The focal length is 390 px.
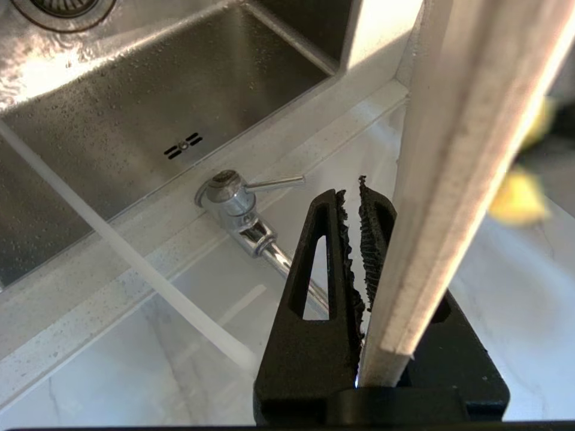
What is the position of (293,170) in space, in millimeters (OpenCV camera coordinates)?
(10, -76, 646)

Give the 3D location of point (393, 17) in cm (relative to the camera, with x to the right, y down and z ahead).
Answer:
(16.3, -30.6, 58.0)

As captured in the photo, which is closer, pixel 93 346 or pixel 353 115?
pixel 93 346

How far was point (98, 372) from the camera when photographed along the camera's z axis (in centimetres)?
46.5

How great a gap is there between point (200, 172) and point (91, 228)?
145 mm

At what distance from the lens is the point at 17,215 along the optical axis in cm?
44.0

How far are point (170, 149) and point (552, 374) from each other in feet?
2.024

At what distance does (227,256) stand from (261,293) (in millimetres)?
77

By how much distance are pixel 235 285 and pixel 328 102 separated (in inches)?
13.01

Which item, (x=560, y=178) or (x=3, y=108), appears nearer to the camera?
(x=3, y=108)

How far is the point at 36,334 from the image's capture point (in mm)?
473

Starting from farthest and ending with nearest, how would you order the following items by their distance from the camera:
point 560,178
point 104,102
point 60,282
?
point 560,178 → point 104,102 → point 60,282

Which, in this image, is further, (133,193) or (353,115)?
(353,115)

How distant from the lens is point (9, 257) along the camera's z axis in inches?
16.47

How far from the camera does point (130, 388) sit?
0.458 metres

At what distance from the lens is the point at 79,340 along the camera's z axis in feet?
1.554

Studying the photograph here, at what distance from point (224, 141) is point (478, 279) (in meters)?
0.432

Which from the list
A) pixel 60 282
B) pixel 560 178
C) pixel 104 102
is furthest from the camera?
pixel 560 178

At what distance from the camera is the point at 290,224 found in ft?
1.986

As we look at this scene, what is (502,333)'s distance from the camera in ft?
1.763

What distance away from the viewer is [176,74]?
0.557m

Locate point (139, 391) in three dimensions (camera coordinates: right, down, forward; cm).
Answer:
(-17.3, 20.7, 45.7)

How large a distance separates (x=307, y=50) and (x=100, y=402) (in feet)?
1.835
